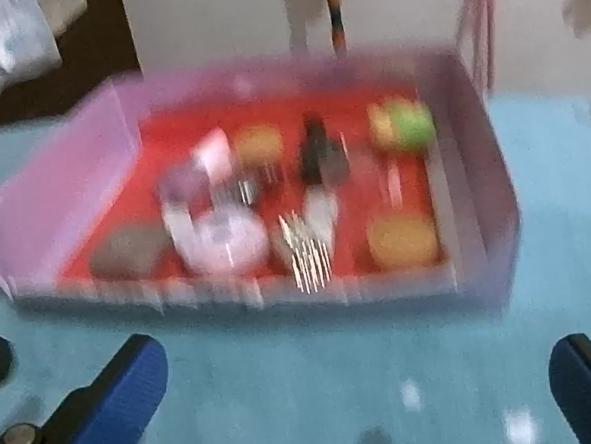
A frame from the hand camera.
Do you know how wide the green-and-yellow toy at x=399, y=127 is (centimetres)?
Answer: It's about 4.6 cm across.
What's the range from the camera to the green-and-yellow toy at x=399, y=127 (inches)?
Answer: It's about 12.9 in away.
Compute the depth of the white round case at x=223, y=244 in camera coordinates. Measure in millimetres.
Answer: 255 mm or so.
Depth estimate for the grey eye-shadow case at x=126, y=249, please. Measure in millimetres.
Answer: 264 mm.
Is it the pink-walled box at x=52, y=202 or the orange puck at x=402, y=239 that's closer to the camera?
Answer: Going with the orange puck.
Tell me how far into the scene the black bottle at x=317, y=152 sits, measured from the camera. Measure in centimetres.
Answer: About 33.2 cm.
